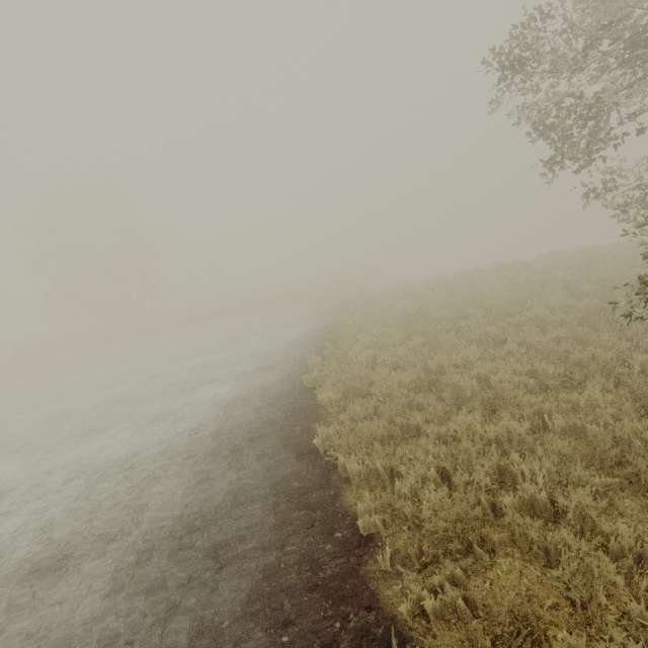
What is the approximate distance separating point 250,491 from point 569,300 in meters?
9.86

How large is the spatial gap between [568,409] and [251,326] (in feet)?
58.8

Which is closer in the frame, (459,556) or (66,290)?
(459,556)

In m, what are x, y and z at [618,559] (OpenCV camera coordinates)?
(2.61, 2.09, 2.88)

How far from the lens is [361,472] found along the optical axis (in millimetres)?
4367

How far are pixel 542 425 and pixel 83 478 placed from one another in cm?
857

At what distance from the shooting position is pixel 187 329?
26078 mm

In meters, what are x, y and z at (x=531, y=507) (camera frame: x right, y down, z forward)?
(2.26, 2.00, 3.53)

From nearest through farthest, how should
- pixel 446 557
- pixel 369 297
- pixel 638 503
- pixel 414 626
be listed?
1. pixel 414 626
2. pixel 446 557
3. pixel 638 503
4. pixel 369 297

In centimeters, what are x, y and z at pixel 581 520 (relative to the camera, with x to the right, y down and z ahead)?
(253, 193, 318)

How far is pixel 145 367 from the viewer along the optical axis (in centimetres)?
1619

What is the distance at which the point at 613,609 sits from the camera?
2.60 meters

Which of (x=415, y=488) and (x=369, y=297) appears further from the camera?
(x=369, y=297)

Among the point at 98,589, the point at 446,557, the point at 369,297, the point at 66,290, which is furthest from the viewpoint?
the point at 66,290

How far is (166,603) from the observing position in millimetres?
3510

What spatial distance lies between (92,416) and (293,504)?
30.1 feet

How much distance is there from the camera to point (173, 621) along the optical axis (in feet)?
10.9

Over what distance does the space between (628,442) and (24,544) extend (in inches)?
339

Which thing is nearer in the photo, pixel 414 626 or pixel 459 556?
pixel 414 626

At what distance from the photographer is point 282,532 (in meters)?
4.08

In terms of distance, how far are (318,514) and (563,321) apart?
753 cm
